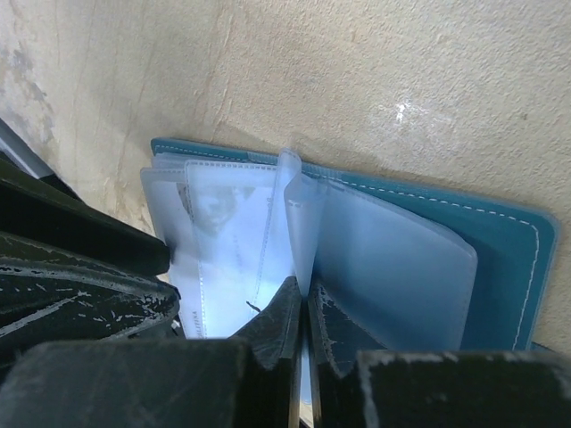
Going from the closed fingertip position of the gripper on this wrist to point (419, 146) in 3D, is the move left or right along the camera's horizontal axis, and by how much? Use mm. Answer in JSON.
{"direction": "right", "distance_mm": 28}

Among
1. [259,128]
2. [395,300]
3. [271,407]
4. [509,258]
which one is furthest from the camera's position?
[259,128]

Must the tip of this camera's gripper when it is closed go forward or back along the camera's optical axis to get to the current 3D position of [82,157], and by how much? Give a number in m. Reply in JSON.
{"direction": "forward", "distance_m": 0.103}

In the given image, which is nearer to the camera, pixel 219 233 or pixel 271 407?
pixel 271 407

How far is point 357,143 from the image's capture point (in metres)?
0.115

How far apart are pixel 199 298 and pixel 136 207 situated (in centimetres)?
8.8

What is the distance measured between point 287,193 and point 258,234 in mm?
26

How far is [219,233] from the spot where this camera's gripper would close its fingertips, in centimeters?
4.0

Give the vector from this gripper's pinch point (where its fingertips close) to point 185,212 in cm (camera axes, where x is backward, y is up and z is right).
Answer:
(-0.6, 2.9, -4.7)

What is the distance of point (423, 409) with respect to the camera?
2.9cm

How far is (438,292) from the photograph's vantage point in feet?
0.333

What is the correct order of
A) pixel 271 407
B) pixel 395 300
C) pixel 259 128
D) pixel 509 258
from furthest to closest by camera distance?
pixel 259 128 → pixel 395 300 → pixel 509 258 → pixel 271 407

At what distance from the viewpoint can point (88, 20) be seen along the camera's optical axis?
18.4 centimetres

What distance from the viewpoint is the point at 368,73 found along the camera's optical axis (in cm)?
10.4

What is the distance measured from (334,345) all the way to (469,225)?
0.047 metres

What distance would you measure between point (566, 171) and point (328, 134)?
0.064 metres

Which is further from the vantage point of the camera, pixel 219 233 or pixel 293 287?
pixel 219 233

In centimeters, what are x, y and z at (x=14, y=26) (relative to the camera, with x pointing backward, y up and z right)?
(-23.9, 11.1, -15.9)

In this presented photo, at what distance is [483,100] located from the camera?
0.288ft

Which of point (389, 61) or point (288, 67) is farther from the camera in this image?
point (288, 67)

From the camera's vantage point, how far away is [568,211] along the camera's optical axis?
85 mm

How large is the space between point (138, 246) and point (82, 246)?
0.019 metres

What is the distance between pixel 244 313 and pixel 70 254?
0.232 feet

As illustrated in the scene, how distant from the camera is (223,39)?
0.440ft

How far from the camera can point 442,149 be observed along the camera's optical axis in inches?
3.88

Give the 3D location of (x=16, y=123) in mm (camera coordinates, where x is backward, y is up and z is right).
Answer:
(-307, 69, -204)

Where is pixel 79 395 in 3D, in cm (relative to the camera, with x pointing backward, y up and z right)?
(-3.1, -1.4, -1.6)
